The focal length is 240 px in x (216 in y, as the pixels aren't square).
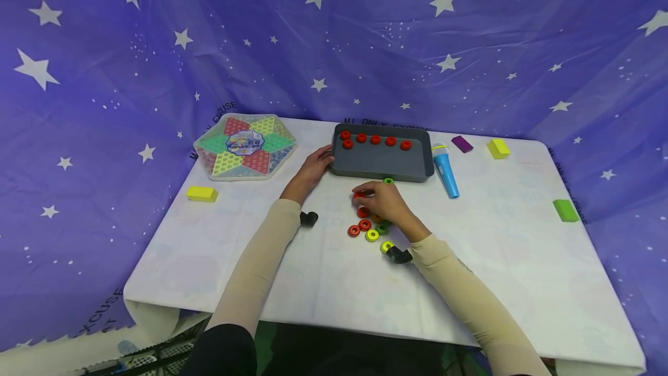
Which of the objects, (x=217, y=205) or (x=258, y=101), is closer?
(x=217, y=205)

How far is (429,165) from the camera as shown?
65.5 centimetres

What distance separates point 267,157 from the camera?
25.88 inches

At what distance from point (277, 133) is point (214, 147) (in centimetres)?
18.3

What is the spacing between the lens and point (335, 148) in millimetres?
694

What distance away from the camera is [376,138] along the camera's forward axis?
68.7 cm

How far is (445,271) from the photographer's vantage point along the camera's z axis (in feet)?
1.339

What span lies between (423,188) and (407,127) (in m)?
0.247

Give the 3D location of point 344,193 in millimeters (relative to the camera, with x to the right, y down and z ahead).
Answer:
(30, 14, 605)

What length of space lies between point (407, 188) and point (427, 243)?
0.224 metres

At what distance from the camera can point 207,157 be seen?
0.651 metres

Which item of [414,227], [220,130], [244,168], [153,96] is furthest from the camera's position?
[220,130]

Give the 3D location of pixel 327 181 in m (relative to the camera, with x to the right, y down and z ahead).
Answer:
(-0.014, -0.020, 0.626)

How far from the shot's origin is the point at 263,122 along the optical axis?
0.721 metres

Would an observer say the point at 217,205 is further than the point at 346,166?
No

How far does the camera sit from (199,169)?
0.634m

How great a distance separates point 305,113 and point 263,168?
28.9cm

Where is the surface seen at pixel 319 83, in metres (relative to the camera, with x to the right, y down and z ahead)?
(-0.037, -0.310, 0.638)

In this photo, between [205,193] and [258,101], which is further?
[258,101]

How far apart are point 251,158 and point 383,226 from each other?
39.8 centimetres

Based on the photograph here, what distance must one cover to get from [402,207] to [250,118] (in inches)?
21.76

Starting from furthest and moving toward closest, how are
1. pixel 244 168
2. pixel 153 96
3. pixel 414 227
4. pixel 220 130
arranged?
pixel 220 130 > pixel 244 168 > pixel 153 96 > pixel 414 227

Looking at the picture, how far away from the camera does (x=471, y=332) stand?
1.293ft
